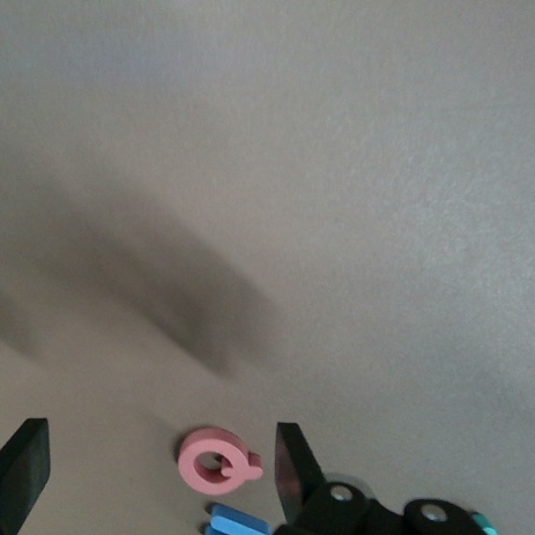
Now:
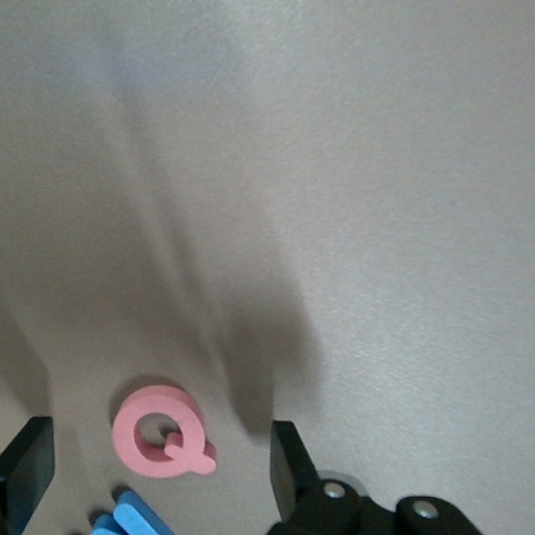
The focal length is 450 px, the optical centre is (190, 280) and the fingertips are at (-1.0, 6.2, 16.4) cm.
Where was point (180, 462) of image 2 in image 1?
[236, 477]
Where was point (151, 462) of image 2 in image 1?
[216, 484]
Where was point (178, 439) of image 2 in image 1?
[227, 462]
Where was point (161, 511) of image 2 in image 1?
[247, 509]
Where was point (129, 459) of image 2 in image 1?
[201, 487]
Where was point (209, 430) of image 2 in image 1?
[247, 444]
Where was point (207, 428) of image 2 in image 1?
[245, 444]
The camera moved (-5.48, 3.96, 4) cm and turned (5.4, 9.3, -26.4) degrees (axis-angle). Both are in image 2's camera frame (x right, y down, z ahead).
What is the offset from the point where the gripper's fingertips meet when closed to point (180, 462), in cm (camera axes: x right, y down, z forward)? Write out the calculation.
Same point in image 1: (236, 477)
Lens distortion: small
With the camera's turn undone = (236, 477) rotated by (-5.4, -9.3, 26.4) degrees = (58, 514)
Parallax in x = 58 − 180 = -122 px
Pixels from centre = 58 − 190 = -132 px
Depth = (focal length × move right − pixels from centre × move ahead) / parallax = (450 × (-5.48) − (-132) × 4) / (-122) = (-2466 − (-528)) / (-122) = -1938 / (-122) = 15.9 cm
Right of the camera = (x − centre x) × depth / focal length = (180 − 190) × 15.9 / 450 = -0.4 cm
Down from the camera = (y − centre y) × depth / focal length = (462 − 280) × 15.9 / 450 = 6.4 cm
From the fingertips = (right, down, depth) − fingertips = (-0.4, 6.4, 15.9) − (-1.0, 6.2, 16.4) = (0.6, 0.2, -0.5) cm
Would the fingertips close on that exact spot? yes
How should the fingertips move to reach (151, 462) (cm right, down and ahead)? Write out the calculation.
Same point in image 1: (216, 484)
Lens distortion: small
With the camera's turn undone = (216, 484) rotated by (-5.4, -9.3, 26.4) degrees = (34, 513)
Parallax in x = 34 − 151 = -117 px
Pixels from centre = 34 − 190 = -156 px
Depth = (focal length × move right − pixels from centre × move ahead) / parallax = (450 × (-5.48) − (-156) × 4) / (-117) = (-2466 − (-624)) / (-117) = -1842 / (-117) = 15.7 cm
Right of the camera = (x − centre x) × depth / focal length = (151 − 190) × 15.7 / 450 = -1.4 cm
Down from the camera = (y − centre y) × depth / focal length = (462 − 280) × 15.7 / 450 = 6.3 cm
From the fingertips = (right, down, depth) − fingertips = (-1.4, 6.3, 15.7) − (-1.0, 6.2, 16.4) = (-0.4, 0.1, -0.7) cm
Would the fingertips close on that exact spot? yes
